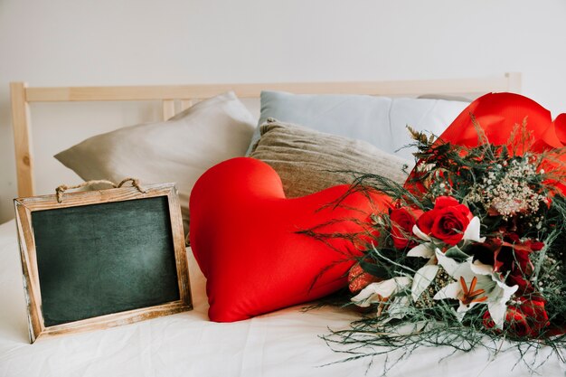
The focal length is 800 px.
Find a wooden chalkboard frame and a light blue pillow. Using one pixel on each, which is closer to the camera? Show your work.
Wooden chalkboard frame: pixel (89, 200), depth ≈ 143.6 cm
Light blue pillow: pixel (362, 117), depth ≈ 207.7 cm
Compare the depths: 143.6 < 207.7
Answer: wooden chalkboard frame
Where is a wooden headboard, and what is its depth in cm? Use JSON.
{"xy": [205, 91], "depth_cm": 244.2}
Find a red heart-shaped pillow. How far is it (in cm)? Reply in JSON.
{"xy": [269, 239], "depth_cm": 141.6}
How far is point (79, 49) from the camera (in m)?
2.512
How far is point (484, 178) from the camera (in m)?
1.300
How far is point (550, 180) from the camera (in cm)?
133.0
